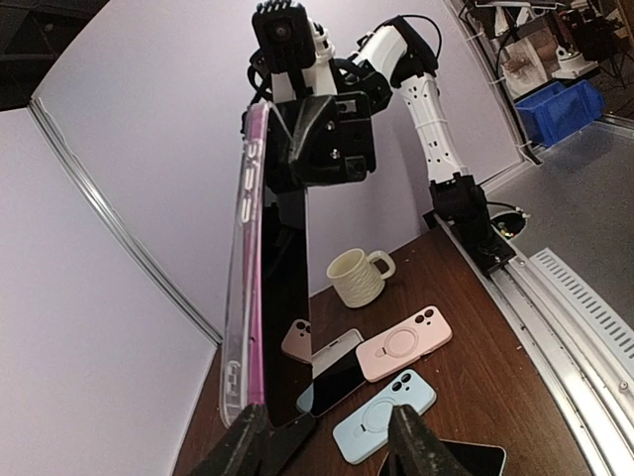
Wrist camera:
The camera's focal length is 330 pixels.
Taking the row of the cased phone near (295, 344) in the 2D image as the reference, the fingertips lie below it.
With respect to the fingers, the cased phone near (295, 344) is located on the left.
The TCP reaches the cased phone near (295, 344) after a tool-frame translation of 0.016 m to the left, 0.020 m down and 0.060 m forward.
